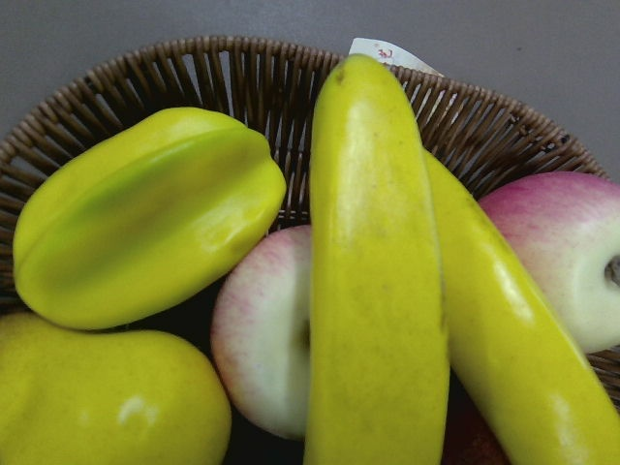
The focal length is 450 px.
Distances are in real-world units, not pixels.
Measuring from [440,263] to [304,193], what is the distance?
0.110 m

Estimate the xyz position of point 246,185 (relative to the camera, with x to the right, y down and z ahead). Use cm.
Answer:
(-2.4, -1.7, 16.4)

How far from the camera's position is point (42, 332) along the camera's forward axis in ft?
0.478

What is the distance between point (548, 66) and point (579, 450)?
0.233 meters

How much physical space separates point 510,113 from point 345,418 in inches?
6.71

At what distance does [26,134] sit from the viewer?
167 millimetres

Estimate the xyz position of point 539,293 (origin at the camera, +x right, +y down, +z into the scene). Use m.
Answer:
(0.075, 0.020, 0.147)

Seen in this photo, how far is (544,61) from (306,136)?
0.168m

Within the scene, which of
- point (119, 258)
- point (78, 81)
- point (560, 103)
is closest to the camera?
point (119, 258)

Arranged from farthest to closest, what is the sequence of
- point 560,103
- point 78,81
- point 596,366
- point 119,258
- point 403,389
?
1. point 560,103
2. point 596,366
3. point 78,81
4. point 119,258
5. point 403,389

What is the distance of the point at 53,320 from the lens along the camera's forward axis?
5.77 inches

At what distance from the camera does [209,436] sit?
0.139m

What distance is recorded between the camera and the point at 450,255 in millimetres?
151

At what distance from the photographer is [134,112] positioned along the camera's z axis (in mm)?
187

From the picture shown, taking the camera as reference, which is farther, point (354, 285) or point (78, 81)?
point (78, 81)

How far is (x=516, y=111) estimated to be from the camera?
21.5cm

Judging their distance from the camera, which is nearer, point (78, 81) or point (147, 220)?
point (147, 220)

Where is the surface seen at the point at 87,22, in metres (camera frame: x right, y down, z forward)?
(-0.110, -0.103, 0.220)

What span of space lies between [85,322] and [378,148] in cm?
10.8

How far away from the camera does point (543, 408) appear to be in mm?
131

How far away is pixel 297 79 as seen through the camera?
198 mm

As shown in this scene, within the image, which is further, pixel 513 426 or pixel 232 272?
pixel 232 272

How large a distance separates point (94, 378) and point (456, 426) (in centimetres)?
11.8
